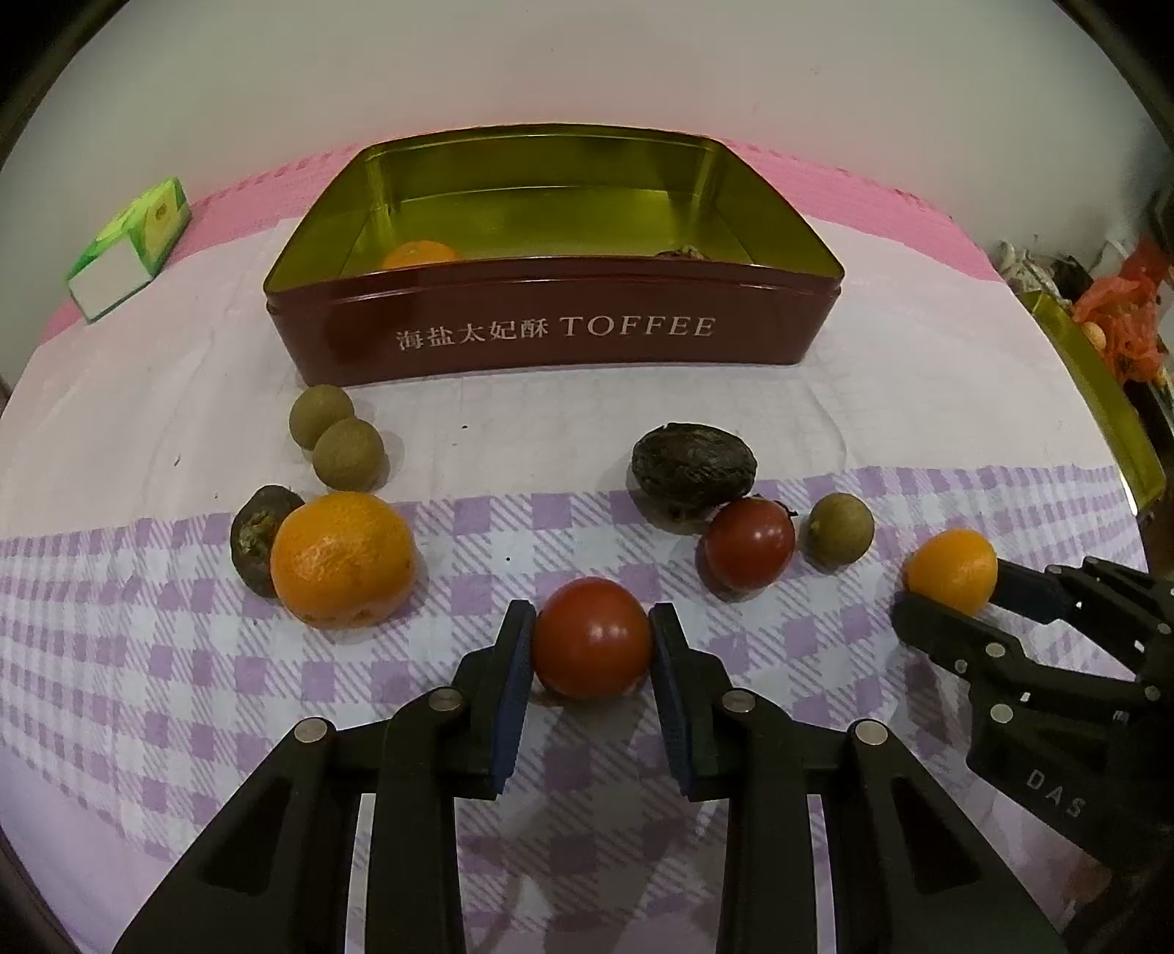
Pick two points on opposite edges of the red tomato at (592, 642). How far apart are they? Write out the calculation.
Real size ≈ 3.0 cm
Edge pixels: (592, 577), (592, 697)
Size in pixels = 697 - 577 = 120 px
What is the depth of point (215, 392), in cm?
15.6
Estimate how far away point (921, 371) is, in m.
0.21
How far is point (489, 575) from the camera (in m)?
0.13
